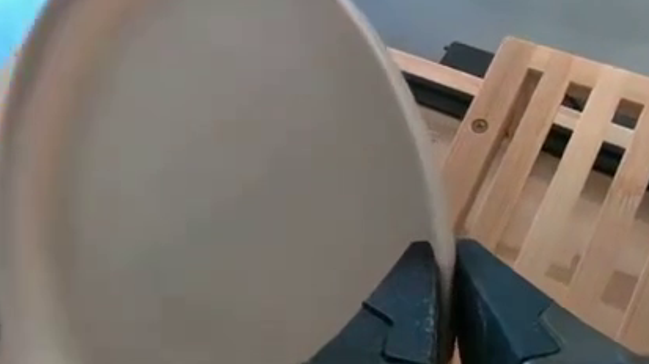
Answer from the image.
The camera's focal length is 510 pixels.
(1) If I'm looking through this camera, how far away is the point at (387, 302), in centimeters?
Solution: ~7.5 cm
